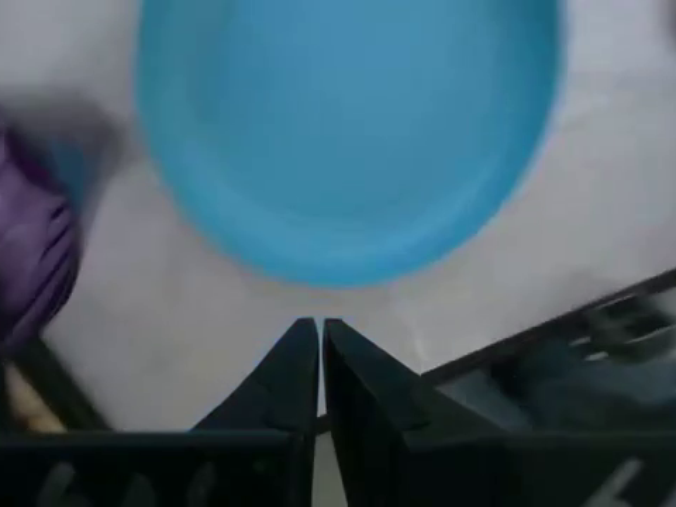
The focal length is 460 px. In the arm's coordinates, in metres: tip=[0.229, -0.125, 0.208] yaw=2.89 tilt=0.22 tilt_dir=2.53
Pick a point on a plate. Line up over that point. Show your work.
Plate: pixel (345, 114)
Spot straight below the gripper: (229, 154)
Error right in the picture ≈ 0.082 m
Error up in the picture ≈ 0.022 m
Picture right, in the arm's axes = (cos(yaw), sin(yaw)) = (cos(2.89), sin(2.89)) = (-0.969, 0.249)
Picture up, in the arm's axes = (-sin(yaw), cos(yaw)) = (-0.249, -0.969)
Move = error right · picture right + error up · picture up = 0.082 · (-0.969, 0.249) + 0.022 · (-0.249, -0.969) = (-0.085, -0.001) m
Target = tip + move = (0.229, -0.125) + (-0.085, -0.001) = (0.144, -0.126) m
Length of the move = √((-0.085)² + (-0.001)²) = 0.085 m
Lined up before moving (within 0.02 m)? 0.085 ≥ 0.02, so no
